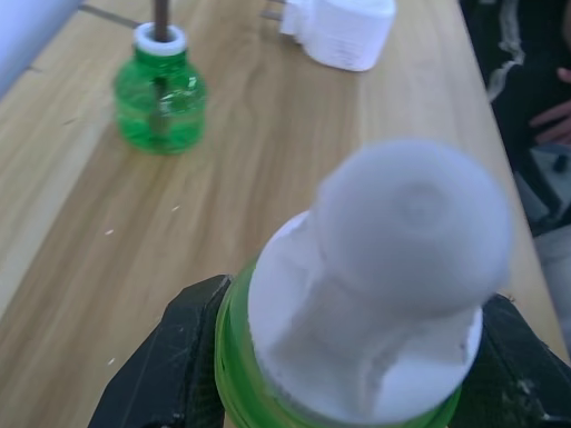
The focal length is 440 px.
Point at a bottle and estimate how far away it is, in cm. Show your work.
Location: (159, 89)
Edges: (159, 42), (159, 152)
Size in the image = 152 - 42 = 110 px
Real size ≈ 5.0 cm
Depth = focal length × real size / size in the image = 440 × 5.0 / 110 = 20.0 cm
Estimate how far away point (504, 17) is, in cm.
81.6
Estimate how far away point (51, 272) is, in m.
0.166
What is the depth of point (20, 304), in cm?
15.6
